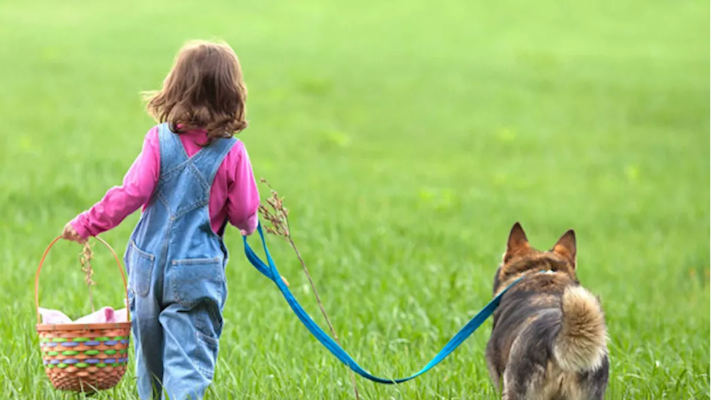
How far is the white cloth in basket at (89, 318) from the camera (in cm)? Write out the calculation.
Edges: (40, 316), (127, 315)
Real size ~ 36.6 cm
Apparent size = sqrt((127 - 40)**2 + (316 - 315)**2) = 87 px
Focal length ~ 1920 px
Distance from the camera = focal length * real size / apparent size = 1920 * 36.6 / 87 = 807.7 cm
